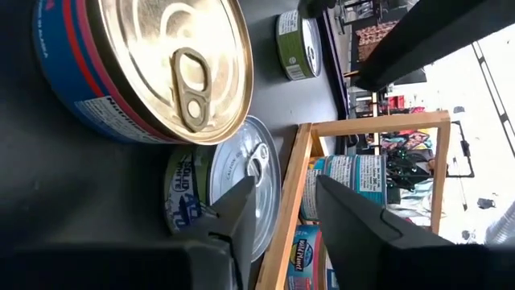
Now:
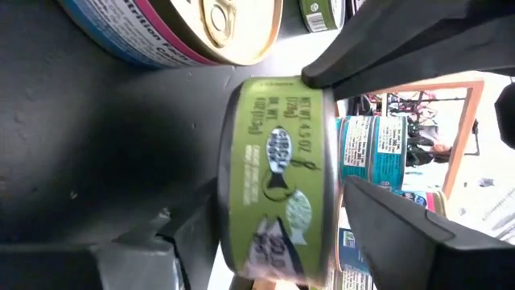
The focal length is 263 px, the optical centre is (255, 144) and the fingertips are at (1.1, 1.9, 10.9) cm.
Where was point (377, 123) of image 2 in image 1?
[358, 163]
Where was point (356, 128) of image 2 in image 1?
[339, 168]
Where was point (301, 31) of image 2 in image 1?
[282, 79]
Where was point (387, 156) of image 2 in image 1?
[369, 195]
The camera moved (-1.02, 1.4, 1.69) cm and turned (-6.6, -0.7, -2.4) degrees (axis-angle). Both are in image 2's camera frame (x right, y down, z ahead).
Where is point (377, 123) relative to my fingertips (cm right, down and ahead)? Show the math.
Same point in image 1: (358, 163)
Lens distortion: small
Corrected for the turn = (358, 163) rotated by (6.6, 0.7, 2.4) degrees = (361, 137)
Parallax in x = 361 - 377 = -16 px
Pixels from centre = 361 - 255 = 106 px
Depth = (focal length * move right - pixels from centre * move ahead) / parallax = (263 * (-1.02) - 106 * 1.69) / (-16) = (-268.26 - 179.14) / (-16) = -447.4 / (-16) = 28.0 cm
Right of the camera: about 13.1 cm
Down from the camera: about -2.2 cm
Offset = (right, down, depth) - fingertips = (13.1, -2.2, 28.0) - (1.1, 1.9, 10.9) = (12.0, -4.1, 17.1) cm
If I closed now, would that point be between the fingertips? no
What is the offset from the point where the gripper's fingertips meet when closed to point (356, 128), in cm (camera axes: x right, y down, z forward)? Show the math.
Same point in image 1: (339, 168)
Lens distortion: small
Corrected for the turn = (339, 168) rotated by (6.6, 0.7, 2.4) degrees = (342, 141)
Parallax in x = 342 - 356 = -14 px
Pixels from centre = 342 - 255 = 87 px
Depth = (focal length * move right - pixels from centre * move ahead) / parallax = (263 * (-1.02) - 87 * 1.69) / (-14) = (-268.26 - 147.03) / (-14) = -415.29 / (-14) = 29.7 cm
Right of the camera = (x - centre x) * depth / focal length = (356 - 255) * 29.7 / 263 = 11.4 cm
Down from the camera = (y - centre y) * depth / focal length = (128 - 144) * 29.7 / 263 = -1.8 cm
Offset = (right, down, depth) - fingertips = (11.4, -1.8, 29.7) - (1.1, 1.9, 10.9) = (10.3, -3.7, 18.8) cm
If I closed now, would that point be between the fingertips? no
